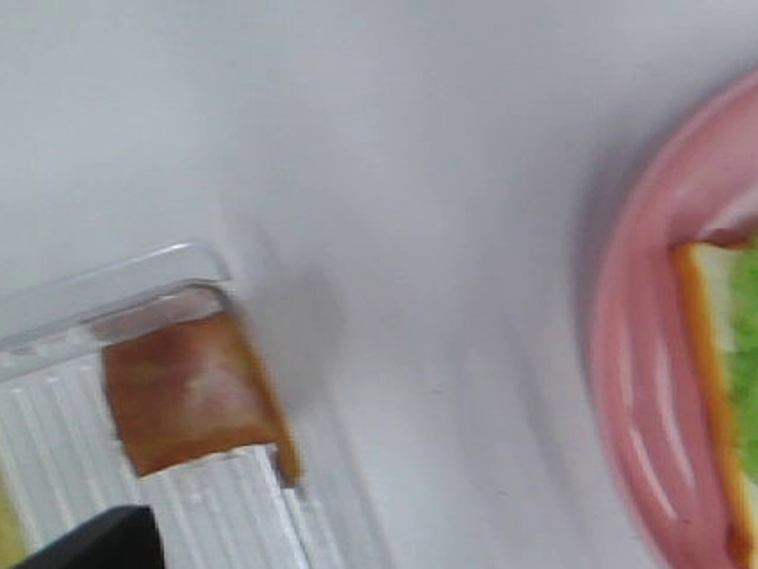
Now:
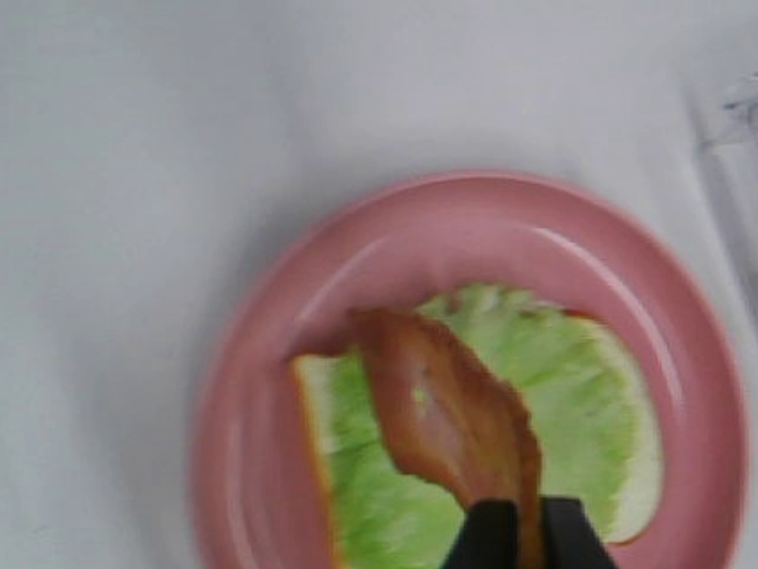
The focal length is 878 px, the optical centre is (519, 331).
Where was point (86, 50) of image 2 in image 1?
out of view
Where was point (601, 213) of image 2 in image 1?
out of view
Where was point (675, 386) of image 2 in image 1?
out of view
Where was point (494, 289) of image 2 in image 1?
out of view
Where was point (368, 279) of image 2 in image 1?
out of view
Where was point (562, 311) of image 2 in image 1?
out of view
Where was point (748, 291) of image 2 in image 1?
out of view
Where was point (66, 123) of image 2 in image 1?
out of view
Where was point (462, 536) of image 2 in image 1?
on the gripper
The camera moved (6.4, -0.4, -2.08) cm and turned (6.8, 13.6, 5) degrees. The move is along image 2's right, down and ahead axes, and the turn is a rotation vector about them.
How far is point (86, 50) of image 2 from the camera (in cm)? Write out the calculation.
Match in image 1: out of view, so can't triangulate
Estimated depth: about 31.6 cm
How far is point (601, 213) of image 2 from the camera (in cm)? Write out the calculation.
Match in image 1: out of view, so can't triangulate
Estimated depth: about 34.2 cm
